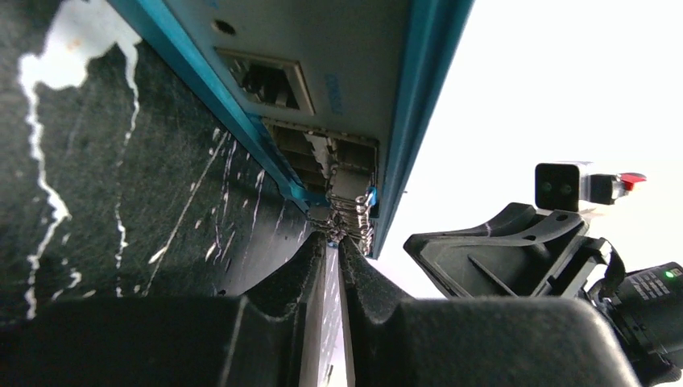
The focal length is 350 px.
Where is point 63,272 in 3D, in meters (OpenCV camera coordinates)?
(-0.037, 0.010, 0.047)

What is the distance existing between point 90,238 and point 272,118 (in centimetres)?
3.9

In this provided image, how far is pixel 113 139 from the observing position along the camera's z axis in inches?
1.97

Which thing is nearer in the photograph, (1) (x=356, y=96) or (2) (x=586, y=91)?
(1) (x=356, y=96)

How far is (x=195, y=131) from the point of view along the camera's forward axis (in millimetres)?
69

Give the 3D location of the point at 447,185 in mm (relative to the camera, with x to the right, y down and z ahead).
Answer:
(247, -26, 765)

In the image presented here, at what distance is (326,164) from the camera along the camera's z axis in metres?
0.086

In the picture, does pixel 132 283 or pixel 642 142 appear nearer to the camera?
pixel 132 283

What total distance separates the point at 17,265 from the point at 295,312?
4.2cm

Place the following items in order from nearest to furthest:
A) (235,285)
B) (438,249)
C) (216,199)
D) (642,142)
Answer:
1. (216,199)
2. (235,285)
3. (438,249)
4. (642,142)

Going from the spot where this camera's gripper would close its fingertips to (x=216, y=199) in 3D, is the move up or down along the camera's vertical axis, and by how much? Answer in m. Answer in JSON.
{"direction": "up", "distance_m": 0.017}

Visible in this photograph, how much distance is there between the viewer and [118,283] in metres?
0.058

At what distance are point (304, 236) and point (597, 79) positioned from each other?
75.4 cm

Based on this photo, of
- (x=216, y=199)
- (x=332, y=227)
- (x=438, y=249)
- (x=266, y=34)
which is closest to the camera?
(x=266, y=34)

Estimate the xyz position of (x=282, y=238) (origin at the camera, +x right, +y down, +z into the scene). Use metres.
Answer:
(-0.023, 0.018, 0.149)

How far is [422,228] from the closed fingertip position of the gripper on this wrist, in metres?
0.650

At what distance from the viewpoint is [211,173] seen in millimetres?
80

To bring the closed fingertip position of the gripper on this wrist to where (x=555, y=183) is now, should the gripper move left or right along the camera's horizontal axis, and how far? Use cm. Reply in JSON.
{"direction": "right", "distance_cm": 18.8}

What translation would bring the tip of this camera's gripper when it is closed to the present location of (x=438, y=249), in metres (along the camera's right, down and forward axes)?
(0.071, 0.017, 0.082)

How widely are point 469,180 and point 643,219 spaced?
34.5 centimetres

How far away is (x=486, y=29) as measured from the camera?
61.1 cm

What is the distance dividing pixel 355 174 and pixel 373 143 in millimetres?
16

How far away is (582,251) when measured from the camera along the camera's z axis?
0.803 feet

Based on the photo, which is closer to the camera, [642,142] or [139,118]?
[139,118]

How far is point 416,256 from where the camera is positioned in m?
0.231

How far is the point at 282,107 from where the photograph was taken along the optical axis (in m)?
0.067

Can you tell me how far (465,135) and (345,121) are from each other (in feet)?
2.519
